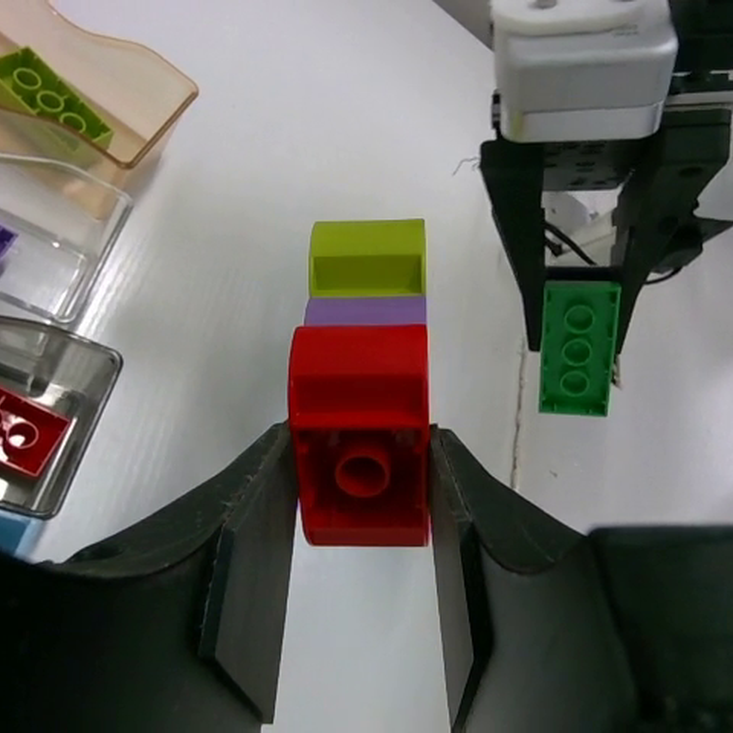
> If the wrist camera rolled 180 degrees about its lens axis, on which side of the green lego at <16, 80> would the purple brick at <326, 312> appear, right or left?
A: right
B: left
B
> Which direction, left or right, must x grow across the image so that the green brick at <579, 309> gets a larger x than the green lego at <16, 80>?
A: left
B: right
B
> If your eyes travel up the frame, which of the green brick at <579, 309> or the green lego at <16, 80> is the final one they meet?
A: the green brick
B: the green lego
B
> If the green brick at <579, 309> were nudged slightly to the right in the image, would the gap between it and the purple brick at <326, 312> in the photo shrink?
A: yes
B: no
B
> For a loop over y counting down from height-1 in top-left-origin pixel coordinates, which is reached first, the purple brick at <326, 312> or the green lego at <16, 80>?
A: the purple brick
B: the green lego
A
